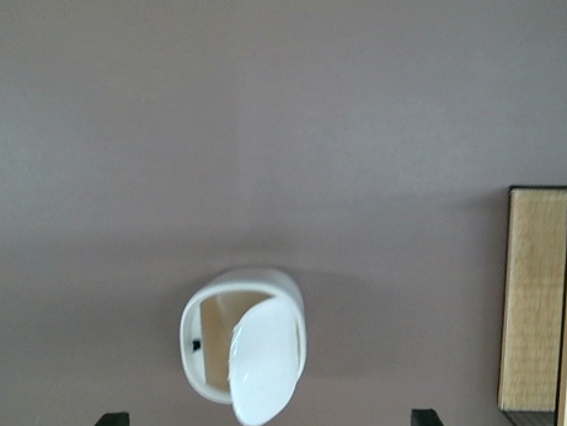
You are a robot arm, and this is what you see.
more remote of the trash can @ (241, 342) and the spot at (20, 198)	the spot at (20, 198)
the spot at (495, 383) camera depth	61.2 centimetres
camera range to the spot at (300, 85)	61.5 centimetres
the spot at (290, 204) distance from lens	62.2 centimetres
